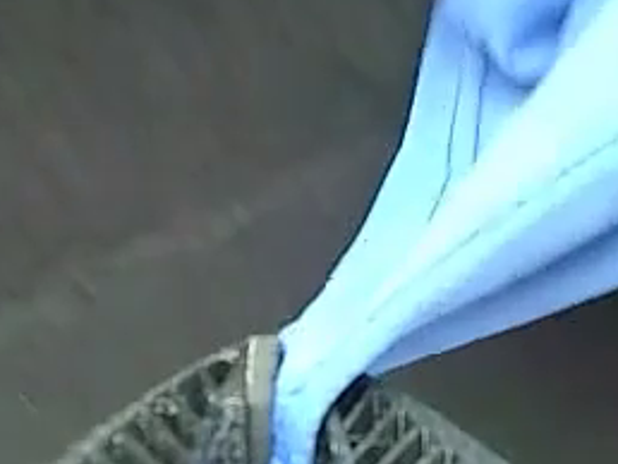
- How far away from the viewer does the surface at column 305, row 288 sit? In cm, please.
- The camera is 28.1 centimeters from the surface at column 305, row 288.
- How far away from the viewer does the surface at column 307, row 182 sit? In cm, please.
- The camera is 27.8 centimeters from the surface at column 307, row 182.
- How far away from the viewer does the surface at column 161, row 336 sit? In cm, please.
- The camera is 28.8 centimeters from the surface at column 161, row 336.
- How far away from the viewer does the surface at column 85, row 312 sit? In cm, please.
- The camera is 29.1 centimeters from the surface at column 85, row 312.
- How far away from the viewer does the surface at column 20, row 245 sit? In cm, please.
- The camera is 29.2 centimeters from the surface at column 20, row 245.
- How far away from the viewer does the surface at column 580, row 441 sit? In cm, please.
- The camera is 27.5 centimeters from the surface at column 580, row 441.
